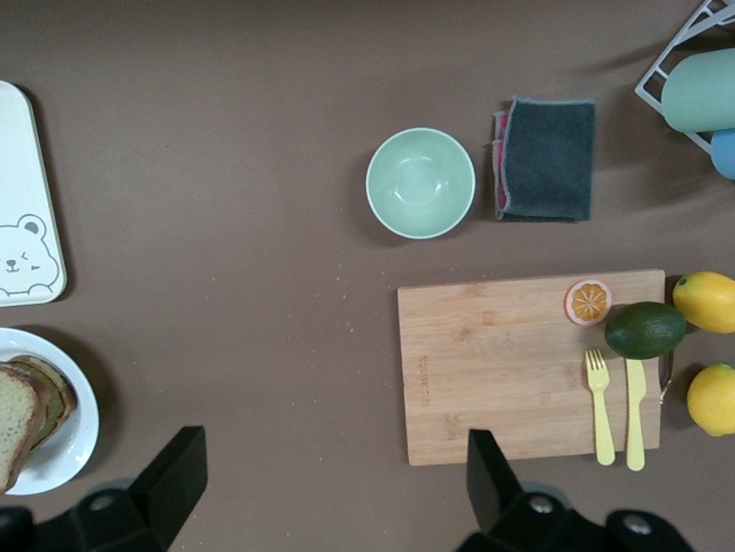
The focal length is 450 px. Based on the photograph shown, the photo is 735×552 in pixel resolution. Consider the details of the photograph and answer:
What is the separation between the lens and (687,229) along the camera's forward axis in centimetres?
54.5

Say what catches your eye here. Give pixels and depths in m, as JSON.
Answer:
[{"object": "yellow fork", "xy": [597, 403], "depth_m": 0.565}]

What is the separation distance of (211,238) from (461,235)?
1.019ft

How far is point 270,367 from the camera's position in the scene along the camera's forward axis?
1.904 ft

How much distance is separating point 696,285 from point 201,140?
2.017ft

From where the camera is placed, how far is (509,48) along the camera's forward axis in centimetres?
51.6

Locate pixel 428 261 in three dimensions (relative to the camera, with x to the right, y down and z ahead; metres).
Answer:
(0.073, -0.021, 0.556)

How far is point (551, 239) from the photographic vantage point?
0.55 meters

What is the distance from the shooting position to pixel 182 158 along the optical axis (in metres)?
0.54

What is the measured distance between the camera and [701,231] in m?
0.55

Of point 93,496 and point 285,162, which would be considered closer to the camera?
point 93,496

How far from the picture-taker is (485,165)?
537mm

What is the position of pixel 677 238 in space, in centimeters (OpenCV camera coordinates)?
(38.1, -4.9, 54.7)

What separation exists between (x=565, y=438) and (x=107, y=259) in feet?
2.08

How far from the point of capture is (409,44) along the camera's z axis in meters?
0.52

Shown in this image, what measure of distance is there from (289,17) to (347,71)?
0.295 feet

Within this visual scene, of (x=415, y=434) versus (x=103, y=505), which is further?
(x=415, y=434)
